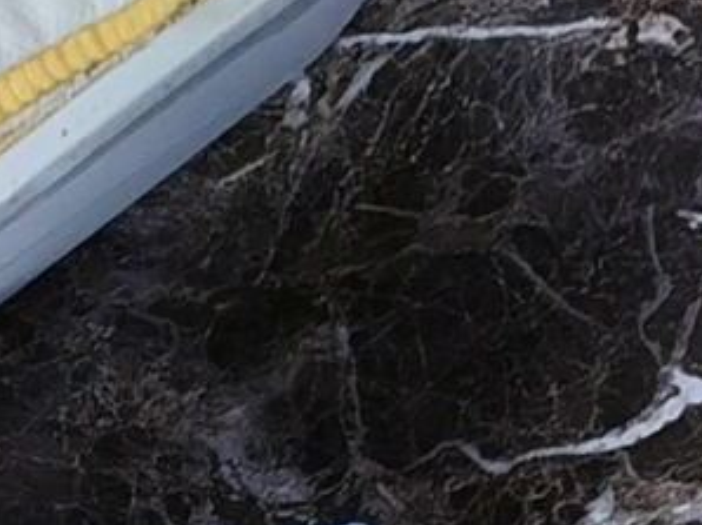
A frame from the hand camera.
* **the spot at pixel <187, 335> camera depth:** 21 cm.
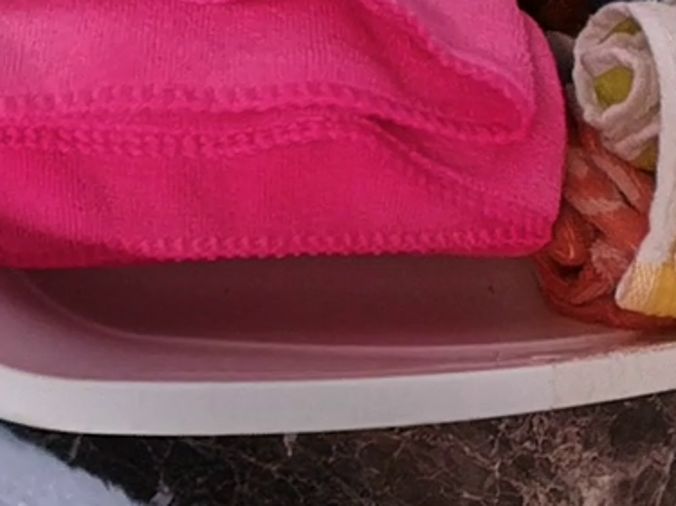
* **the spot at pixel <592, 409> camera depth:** 20 cm.
